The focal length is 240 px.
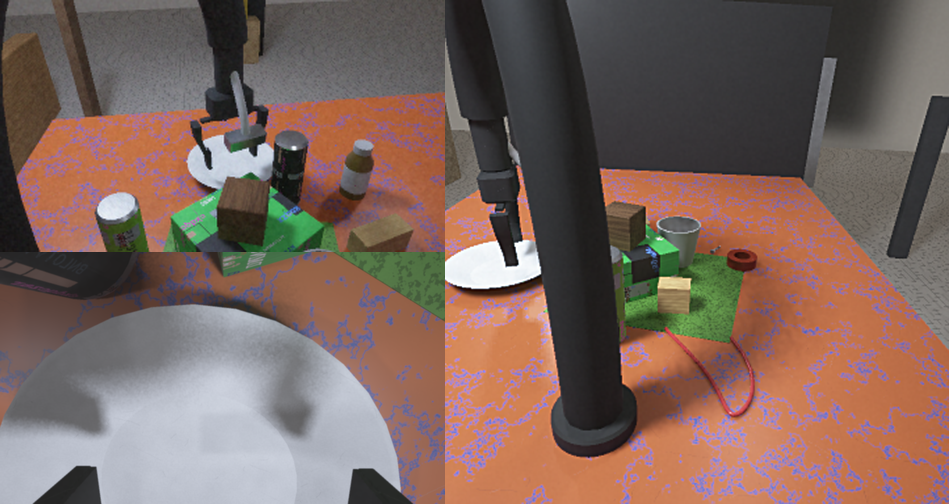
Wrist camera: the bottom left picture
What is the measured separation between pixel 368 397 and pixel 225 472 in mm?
75

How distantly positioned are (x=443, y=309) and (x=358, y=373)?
4.6 cm

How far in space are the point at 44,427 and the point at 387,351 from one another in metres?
0.16

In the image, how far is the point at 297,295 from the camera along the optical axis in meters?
0.11

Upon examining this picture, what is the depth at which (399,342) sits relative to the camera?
0.369 ft

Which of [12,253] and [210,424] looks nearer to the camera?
[12,253]

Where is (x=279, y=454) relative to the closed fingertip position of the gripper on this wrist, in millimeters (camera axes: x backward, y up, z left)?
(-39, 1, -28)

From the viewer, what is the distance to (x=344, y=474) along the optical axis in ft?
0.36

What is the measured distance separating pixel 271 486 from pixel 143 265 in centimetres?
12.4

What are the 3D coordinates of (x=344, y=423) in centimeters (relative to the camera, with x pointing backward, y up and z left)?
(-10.3, -2.0, -5.2)

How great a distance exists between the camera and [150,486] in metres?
0.12

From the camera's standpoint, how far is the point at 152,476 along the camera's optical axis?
123 millimetres

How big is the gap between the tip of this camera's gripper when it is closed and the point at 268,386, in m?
0.05

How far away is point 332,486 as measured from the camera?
115 millimetres

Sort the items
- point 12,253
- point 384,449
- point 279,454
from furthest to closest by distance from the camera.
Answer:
point 279,454
point 384,449
point 12,253

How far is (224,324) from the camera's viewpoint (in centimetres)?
9.1

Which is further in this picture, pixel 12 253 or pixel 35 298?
pixel 35 298

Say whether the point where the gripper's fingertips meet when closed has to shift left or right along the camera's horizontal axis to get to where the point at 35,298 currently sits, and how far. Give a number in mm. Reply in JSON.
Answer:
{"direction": "left", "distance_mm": 88}

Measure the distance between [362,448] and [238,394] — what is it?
5.8cm

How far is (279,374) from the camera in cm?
10.2

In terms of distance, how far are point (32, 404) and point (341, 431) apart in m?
0.13

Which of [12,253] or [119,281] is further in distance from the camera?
[119,281]

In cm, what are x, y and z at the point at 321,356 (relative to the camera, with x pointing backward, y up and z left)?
(-9.1, 0.8, -3.8)

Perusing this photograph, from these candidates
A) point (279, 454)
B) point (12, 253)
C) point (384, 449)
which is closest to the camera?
point (12, 253)

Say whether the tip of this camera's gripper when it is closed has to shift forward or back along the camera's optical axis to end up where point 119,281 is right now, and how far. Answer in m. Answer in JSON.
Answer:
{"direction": "forward", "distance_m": 0.020}

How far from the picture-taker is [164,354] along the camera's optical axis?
0.331 ft

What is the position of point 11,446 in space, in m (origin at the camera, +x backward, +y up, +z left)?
(-0.102, -0.029, 0.091)
